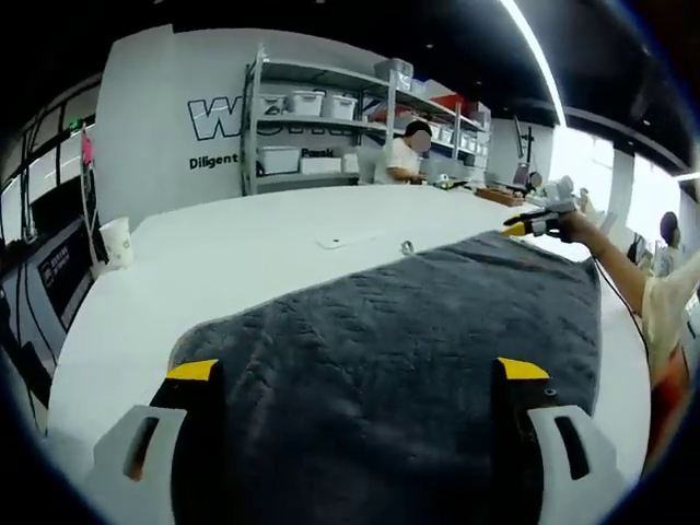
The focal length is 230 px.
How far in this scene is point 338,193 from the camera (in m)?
0.886

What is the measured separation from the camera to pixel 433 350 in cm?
18.1

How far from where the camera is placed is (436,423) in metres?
0.117

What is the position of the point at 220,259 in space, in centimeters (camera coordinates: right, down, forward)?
(-21.6, -0.3, 33.0)

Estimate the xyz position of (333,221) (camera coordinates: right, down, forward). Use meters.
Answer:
(-0.050, -0.093, 0.530)

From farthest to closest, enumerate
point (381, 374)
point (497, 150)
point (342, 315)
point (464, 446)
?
point (497, 150) > point (342, 315) > point (381, 374) > point (464, 446)

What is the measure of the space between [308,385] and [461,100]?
571.5 cm

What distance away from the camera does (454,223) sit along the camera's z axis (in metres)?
0.585

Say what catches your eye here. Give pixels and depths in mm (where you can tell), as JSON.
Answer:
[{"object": "small metal ring", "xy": [407, 247]}, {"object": "person", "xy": [403, 153], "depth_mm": 1799}, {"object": "paper cup", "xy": [115, 241]}, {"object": "white table", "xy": [241, 253], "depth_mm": 354}, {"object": "dark grey towel", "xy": [394, 328], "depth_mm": 206}]

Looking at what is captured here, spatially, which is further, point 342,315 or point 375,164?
point 375,164

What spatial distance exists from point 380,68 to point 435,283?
3.204m

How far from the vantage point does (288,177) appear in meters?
2.010

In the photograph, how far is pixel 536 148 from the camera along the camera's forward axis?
3986mm

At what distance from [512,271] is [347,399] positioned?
0.334 meters

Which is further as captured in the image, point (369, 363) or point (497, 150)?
point (497, 150)

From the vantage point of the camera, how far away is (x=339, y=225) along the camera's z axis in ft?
1.637

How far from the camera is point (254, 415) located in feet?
0.374

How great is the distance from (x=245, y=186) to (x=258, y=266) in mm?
2261
